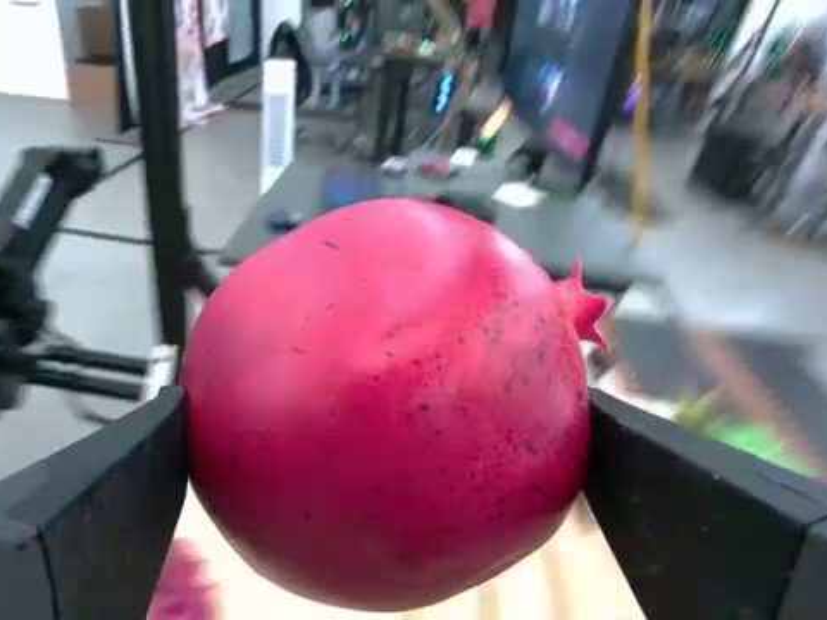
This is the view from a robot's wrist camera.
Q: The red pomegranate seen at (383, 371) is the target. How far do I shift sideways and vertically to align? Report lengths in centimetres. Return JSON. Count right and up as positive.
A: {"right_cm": -0.4, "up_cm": 2.0}
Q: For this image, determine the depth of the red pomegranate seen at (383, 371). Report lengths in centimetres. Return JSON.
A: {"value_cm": 8.0}
